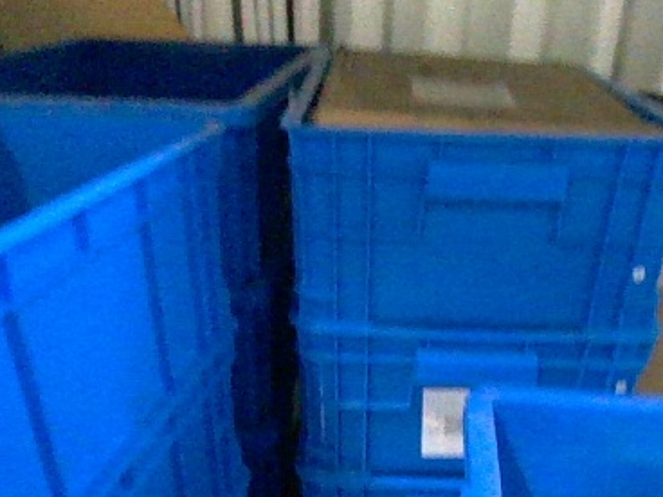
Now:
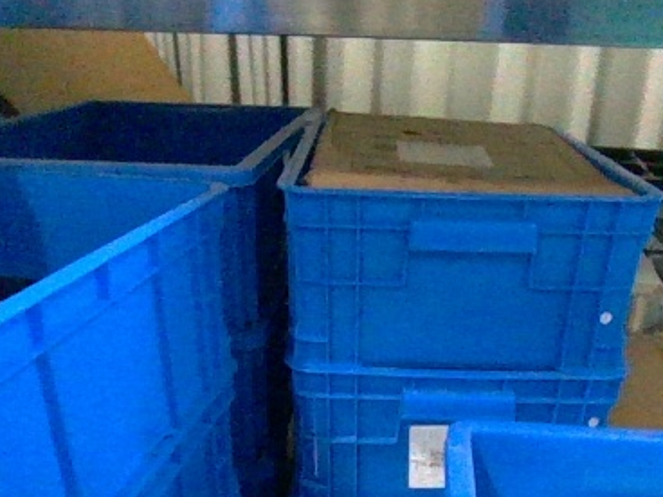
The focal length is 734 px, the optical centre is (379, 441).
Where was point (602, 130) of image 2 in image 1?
[628, 70]
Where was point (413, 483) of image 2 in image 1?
[426, 451]
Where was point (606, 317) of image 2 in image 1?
[639, 273]
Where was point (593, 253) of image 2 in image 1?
[627, 201]
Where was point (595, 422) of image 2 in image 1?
[623, 387]
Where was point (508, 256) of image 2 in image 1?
[534, 205]
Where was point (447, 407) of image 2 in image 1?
[464, 371]
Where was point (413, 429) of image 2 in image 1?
[427, 393]
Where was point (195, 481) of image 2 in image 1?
[193, 450]
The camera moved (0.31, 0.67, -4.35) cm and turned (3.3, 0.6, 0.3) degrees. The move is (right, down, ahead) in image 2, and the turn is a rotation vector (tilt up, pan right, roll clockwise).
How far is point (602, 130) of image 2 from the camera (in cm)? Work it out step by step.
Same point in image 1: (628, 70)
Lens distortion: small
Without the rotation = (628, 70) rotated by (-3.3, -0.6, -0.3) degrees = (611, 122)
Shift in x = 611 - 602 = 9 px, too small to triangulate
Estimated depth ≈ 155.3 cm
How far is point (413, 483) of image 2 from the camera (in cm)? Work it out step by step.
Same point in image 1: (426, 451)
Lens distortion: small
Without the rotation = (426, 451) rotated by (-3.3, -0.6, -0.3) degrees = (419, 493)
Shift in y = 493 - 483 = 10 px
Pixels from centre = 493 - 441 = 52 px
Depth = (focal length · move down - pixels from centre · move ahead) / shift = (734 · 0.67 - 52 · (-4.35)) / 10 = (491.78 - (-226.2)) / 10 = 717.98 / 10 = 71.8 cm
